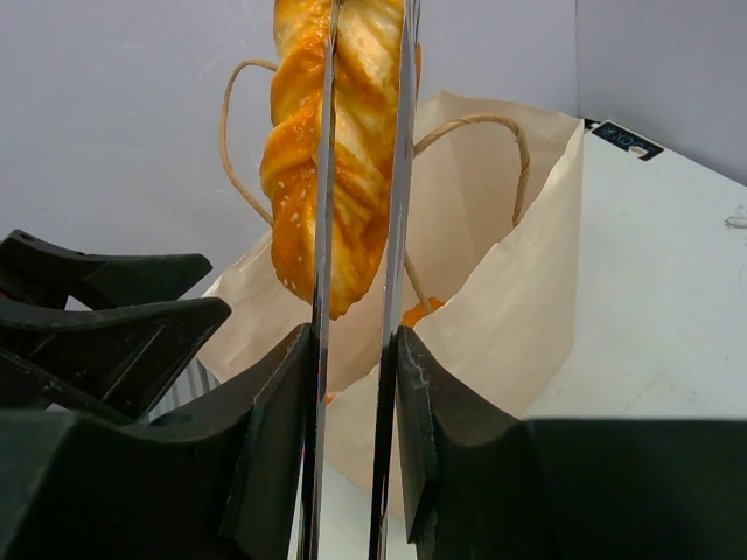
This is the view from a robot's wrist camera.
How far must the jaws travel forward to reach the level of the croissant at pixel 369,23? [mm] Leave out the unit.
74
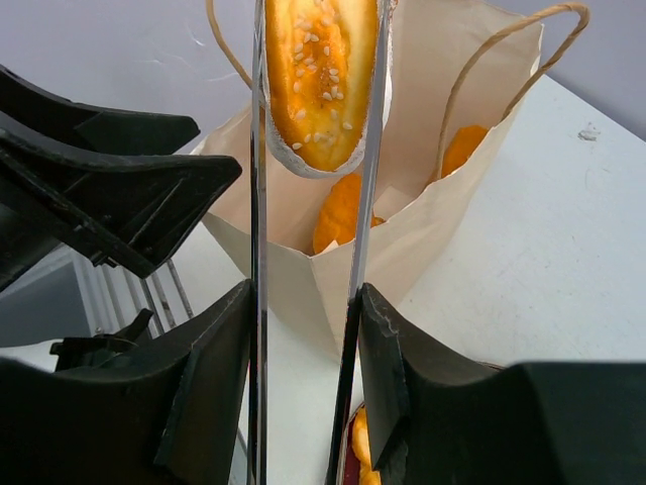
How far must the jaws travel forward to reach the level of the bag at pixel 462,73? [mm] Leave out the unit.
266
